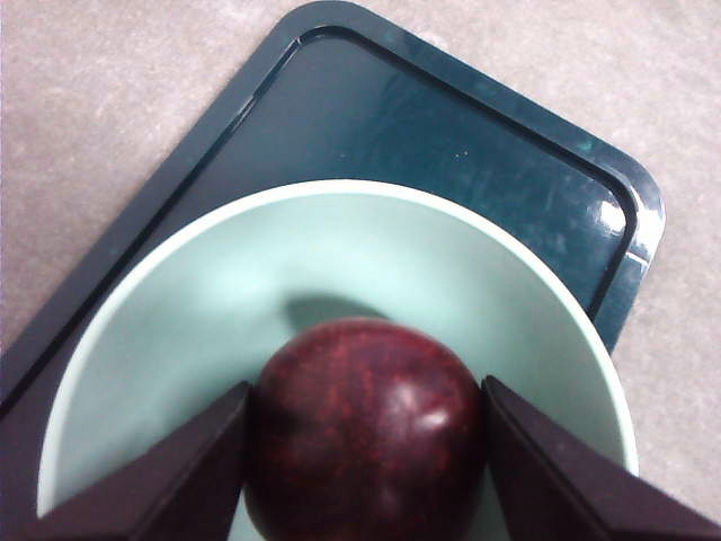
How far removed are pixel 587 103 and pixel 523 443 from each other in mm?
167

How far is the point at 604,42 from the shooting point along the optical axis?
0.723 ft

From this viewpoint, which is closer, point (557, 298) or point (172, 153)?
point (557, 298)

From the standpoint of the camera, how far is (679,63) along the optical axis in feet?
0.72

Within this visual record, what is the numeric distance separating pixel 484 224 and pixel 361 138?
0.09 metres

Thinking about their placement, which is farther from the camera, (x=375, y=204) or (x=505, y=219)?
(x=505, y=219)

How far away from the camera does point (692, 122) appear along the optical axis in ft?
0.70

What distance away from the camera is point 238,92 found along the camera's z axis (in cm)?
19.2

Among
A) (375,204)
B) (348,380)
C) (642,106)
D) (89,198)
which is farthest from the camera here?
(642,106)

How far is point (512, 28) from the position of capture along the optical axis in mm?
218

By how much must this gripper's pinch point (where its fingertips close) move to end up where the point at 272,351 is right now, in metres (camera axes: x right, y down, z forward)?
(-0.032, -0.004, 0.040)

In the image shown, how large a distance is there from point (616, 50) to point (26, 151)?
0.24 meters

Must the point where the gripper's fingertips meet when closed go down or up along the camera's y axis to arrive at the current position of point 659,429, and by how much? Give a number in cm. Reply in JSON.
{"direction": "down", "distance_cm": 2.4}

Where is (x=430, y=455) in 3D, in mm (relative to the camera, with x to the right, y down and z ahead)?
(12, 35, 97)

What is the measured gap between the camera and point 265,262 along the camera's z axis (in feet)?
0.46

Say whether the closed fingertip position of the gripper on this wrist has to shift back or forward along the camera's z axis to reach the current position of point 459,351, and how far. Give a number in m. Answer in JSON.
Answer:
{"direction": "forward", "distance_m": 0.025}

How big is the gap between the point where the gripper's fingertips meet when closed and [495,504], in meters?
0.04

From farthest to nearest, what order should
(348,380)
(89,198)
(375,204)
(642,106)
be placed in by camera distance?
(642,106)
(89,198)
(375,204)
(348,380)

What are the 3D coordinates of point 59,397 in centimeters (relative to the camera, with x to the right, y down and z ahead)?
(-6.2, 2.5, 10.3)

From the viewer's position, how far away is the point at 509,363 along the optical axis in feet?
0.44

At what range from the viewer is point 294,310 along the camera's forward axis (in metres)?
0.16

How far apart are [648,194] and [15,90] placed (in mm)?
239

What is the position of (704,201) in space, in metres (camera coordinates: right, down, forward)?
(0.132, -0.027, 0.202)

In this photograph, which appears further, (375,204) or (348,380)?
(375,204)

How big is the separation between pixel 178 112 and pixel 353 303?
0.334ft

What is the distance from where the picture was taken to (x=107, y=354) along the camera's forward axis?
11.1 cm

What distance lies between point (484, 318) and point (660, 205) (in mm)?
101
